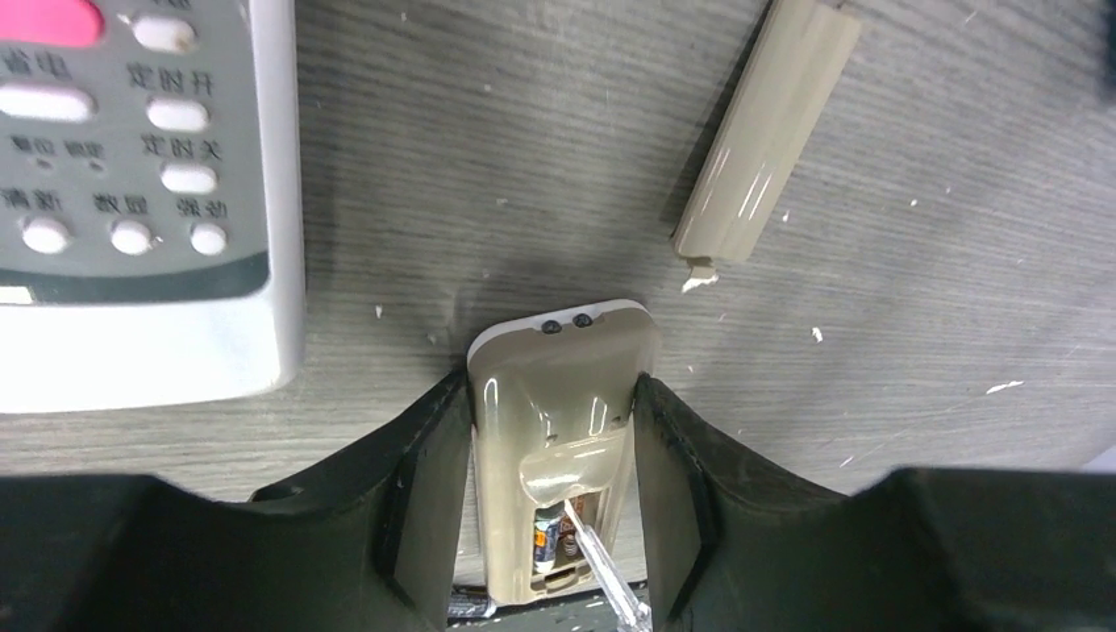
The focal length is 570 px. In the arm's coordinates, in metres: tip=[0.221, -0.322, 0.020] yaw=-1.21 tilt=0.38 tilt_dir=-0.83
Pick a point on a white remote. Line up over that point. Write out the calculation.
White remote: pixel (153, 295)
Where the gripper would land: (546, 387)
Gap right in the image ~ -0.067 m
Gap up in the image ~ 0.057 m
Image right, in the arm's axes = (cos(yaw), sin(yaw)) = (cos(-1.21), sin(-1.21)) = (0.353, -0.936)
Image up, in the arm's axes = (-sin(yaw), cos(yaw)) = (0.936, 0.353)
Move = gap right * image right + gap up * image up = -0.067 * (0.353, -0.936) + 0.057 * (0.936, 0.353) = (0.030, 0.083) m
Target = tip + move = (0.221, -0.322) + (0.030, 0.083) = (0.251, -0.239) m
Length of the move = sqrt(0.030**2 + 0.083**2) = 0.088 m
Lined up before moving (within 0.02 m)? 0.088 >= 0.02, so no
